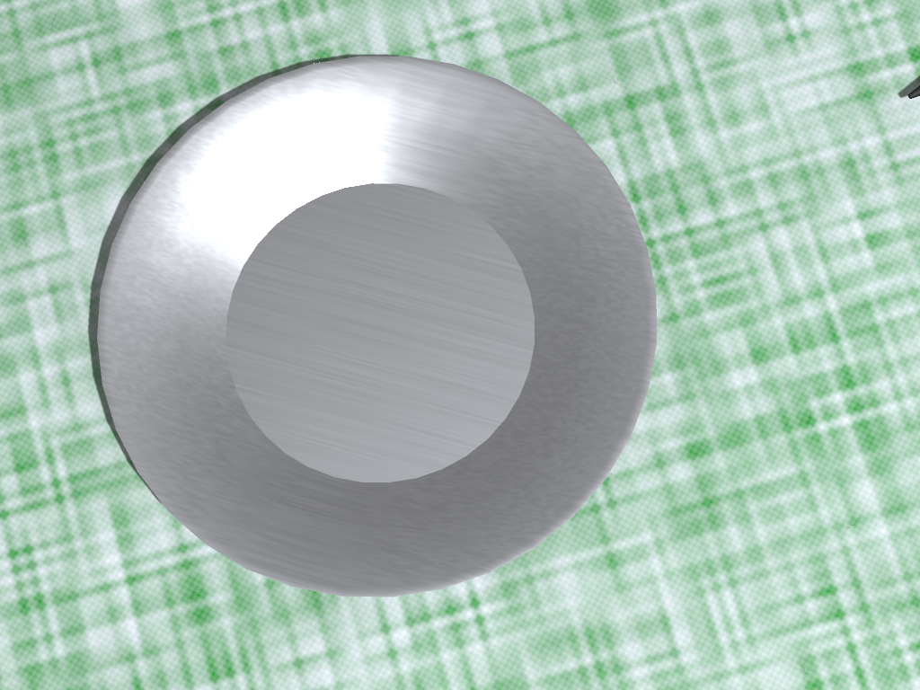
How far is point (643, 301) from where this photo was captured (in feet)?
2.046

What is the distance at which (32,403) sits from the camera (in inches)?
25.33

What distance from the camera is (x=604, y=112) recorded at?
661 mm

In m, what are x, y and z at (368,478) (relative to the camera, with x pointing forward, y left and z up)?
(0.629, 0.029, -0.043)

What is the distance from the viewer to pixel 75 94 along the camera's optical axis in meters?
0.670

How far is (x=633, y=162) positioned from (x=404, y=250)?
8.3 centimetres

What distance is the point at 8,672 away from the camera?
622mm

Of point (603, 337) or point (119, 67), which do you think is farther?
point (119, 67)

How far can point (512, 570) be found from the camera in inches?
24.56

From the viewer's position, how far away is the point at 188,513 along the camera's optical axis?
2.007ft

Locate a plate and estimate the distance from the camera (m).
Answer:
(376,326), 0.641 m

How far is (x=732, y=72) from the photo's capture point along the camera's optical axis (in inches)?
26.10

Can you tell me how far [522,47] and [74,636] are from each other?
246 millimetres

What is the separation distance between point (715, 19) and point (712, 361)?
0.394 ft

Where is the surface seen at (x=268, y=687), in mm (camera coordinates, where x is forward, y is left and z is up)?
(618, 60, -108)

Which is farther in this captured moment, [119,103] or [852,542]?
[119,103]

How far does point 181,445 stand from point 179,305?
0.048 meters
